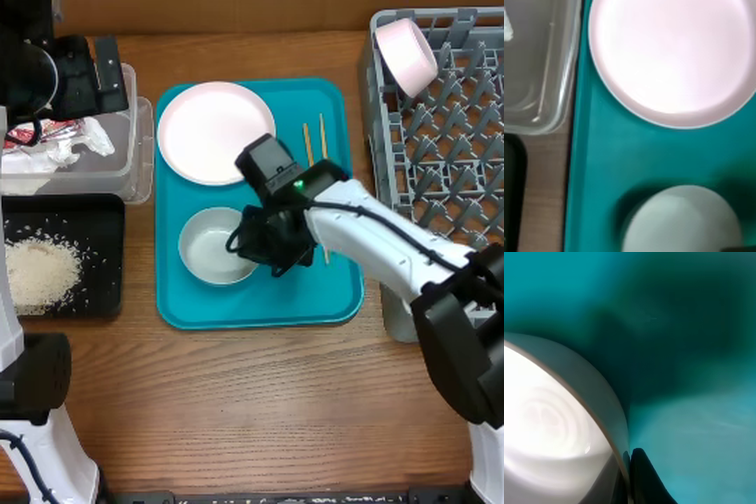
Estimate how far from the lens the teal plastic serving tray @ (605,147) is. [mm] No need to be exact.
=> In camera coordinates, the teal plastic serving tray @ (605,147) has a depth of 428 mm.
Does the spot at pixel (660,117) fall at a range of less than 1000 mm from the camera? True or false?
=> true
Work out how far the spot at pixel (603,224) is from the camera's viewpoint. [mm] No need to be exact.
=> The depth of the spot at pixel (603,224) is 426 mm.
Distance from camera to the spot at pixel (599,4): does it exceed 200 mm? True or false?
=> true
